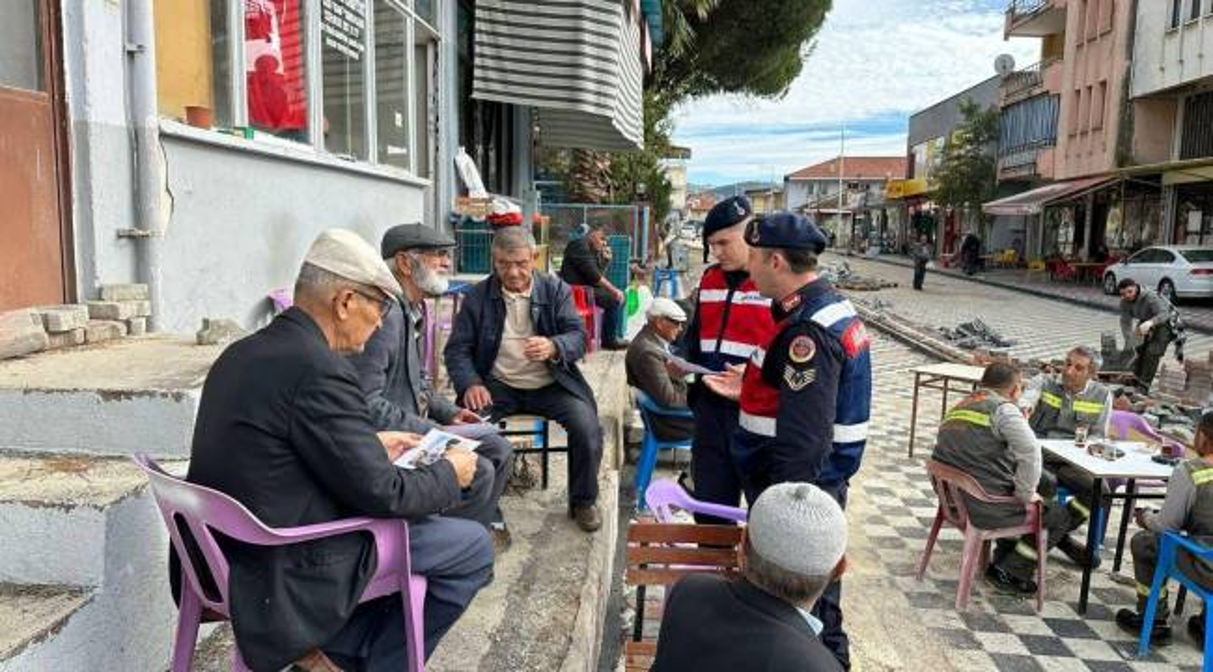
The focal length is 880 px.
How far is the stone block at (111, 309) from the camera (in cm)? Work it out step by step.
Opposite edges: (87, 306), (135, 308)
Real span ≈ 19.2 cm
Apparent span = √((135 − 87)² + (308 − 306)²) = 48 px
Distance from the camera = focal length × real span / apparent span = 880 × 19.2 / 48 = 352.0 cm
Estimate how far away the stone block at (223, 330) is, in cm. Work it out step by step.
Opposite edges: (196, 332), (244, 332)
Real span ≈ 19.3 cm
Apparent span = 244 − 196 = 48 px
Distance from the camera = focal length × real span / apparent span = 880 × 19.3 / 48 = 353.8 cm
